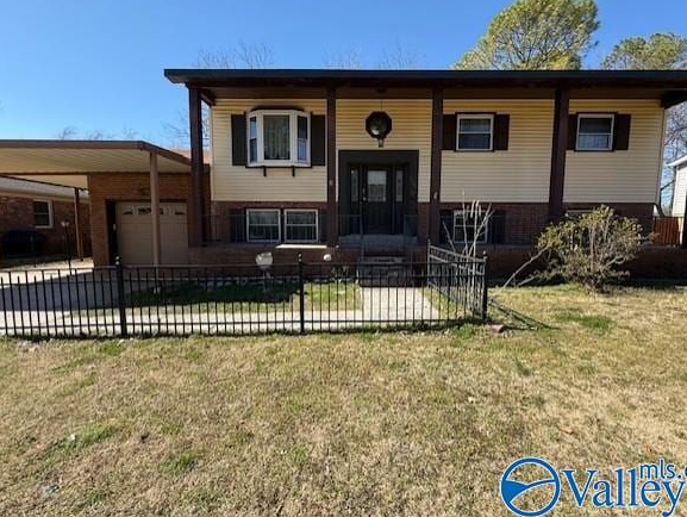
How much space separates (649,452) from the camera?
9.06 ft

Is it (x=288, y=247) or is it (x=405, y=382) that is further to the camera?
(x=288, y=247)

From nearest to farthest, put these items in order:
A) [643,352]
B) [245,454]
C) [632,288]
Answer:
[245,454] < [643,352] < [632,288]

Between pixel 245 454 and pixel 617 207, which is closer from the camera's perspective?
pixel 245 454

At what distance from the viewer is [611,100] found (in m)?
10.8

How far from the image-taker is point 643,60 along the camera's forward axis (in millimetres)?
18856

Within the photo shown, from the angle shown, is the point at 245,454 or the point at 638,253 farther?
the point at 638,253

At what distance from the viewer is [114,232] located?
12.5 m

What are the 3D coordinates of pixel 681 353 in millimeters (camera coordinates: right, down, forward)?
(4189, 1169, 4592)

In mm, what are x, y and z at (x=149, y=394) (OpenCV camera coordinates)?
(-1907, 1338, 3749)

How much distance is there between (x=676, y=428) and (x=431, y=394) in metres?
1.97

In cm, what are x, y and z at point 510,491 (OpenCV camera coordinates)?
(108, 150, 243)

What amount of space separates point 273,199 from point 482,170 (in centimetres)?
637

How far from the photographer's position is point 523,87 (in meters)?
9.69

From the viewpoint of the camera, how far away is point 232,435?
3.05 meters

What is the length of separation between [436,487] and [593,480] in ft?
3.53

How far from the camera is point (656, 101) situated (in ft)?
35.4

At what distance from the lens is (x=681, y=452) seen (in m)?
2.75

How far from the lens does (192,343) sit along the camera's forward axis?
5.14 m

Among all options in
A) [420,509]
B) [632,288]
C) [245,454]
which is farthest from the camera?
[632,288]

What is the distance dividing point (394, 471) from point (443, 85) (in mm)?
9344

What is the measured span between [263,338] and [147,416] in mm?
2055

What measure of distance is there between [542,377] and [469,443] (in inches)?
62.7
